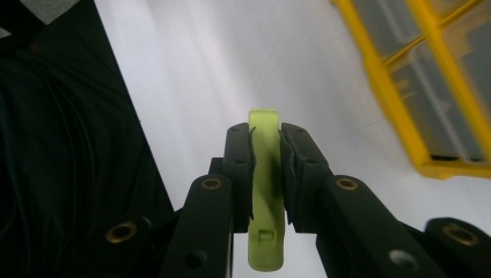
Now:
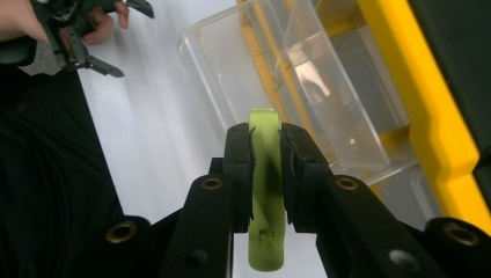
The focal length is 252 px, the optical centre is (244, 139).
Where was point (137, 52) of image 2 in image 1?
out of view
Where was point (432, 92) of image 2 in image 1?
out of view
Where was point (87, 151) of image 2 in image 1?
[108, 88]
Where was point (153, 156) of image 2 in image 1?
[184, 83]
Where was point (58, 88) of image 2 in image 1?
[72, 19]
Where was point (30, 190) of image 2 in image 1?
[46, 131]
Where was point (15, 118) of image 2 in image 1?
[28, 56]
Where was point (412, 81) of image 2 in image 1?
out of view
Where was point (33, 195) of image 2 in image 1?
[49, 137]
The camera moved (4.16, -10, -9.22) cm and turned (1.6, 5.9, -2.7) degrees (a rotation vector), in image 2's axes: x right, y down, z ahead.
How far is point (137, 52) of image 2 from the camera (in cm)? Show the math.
Same point in image 1: out of view, so can't triangulate
Estimated depth ~ 43.1 cm
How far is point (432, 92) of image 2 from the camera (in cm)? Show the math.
Same point in image 1: out of view, so can't triangulate
Estimated depth ~ 12.7 cm
